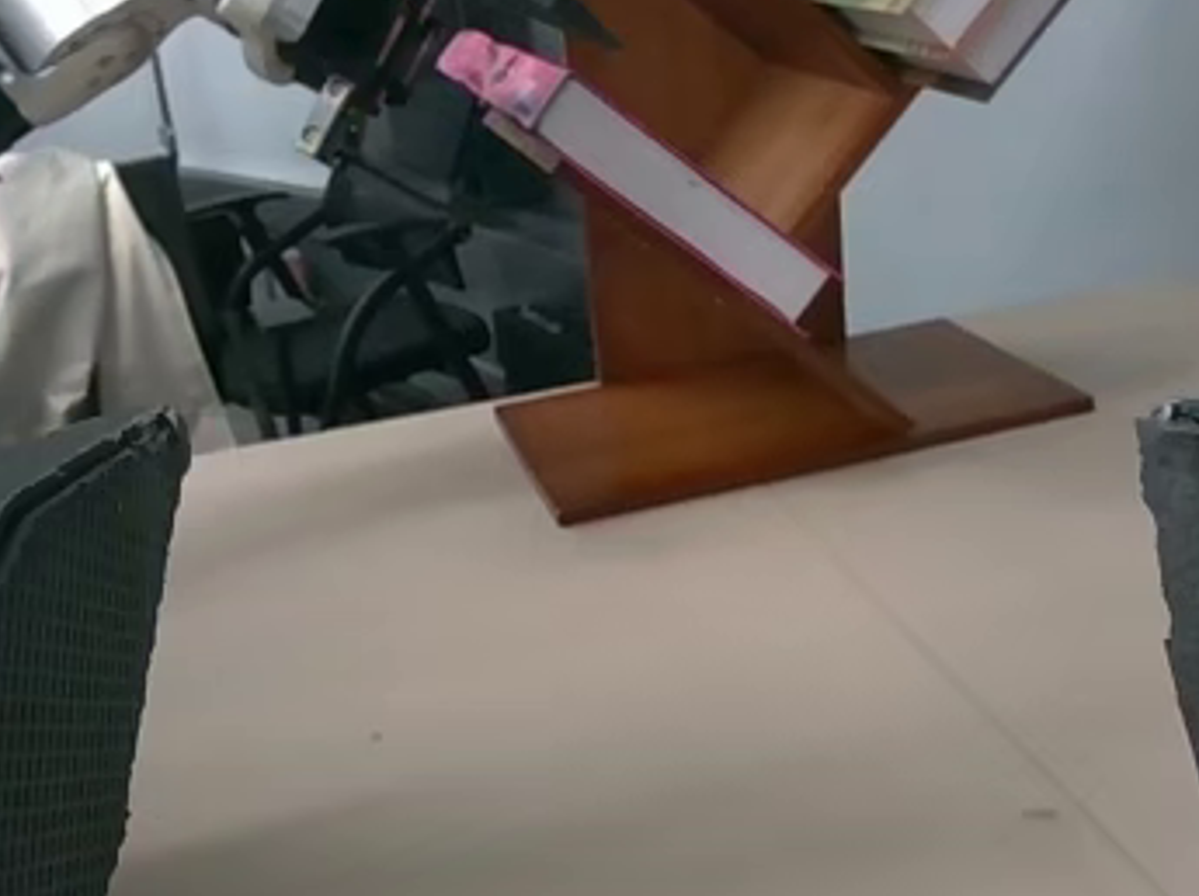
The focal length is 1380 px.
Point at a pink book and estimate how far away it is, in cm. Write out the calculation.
Location: (554, 116)
Edges: (451, 40), (807, 307)
Apparent span = √((807 - 451)² + (307 - 40)²) = 445 px
True span ≈ 19.5 cm
Distance from the camera = focal length · true span / apparent span = 1380 · 19.5 / 445 = 60.5 cm
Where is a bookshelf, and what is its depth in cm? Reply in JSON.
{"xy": [783, 112], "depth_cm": 75.0}
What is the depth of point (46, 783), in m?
0.074
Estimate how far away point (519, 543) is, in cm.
65.9
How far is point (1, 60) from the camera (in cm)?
54.2
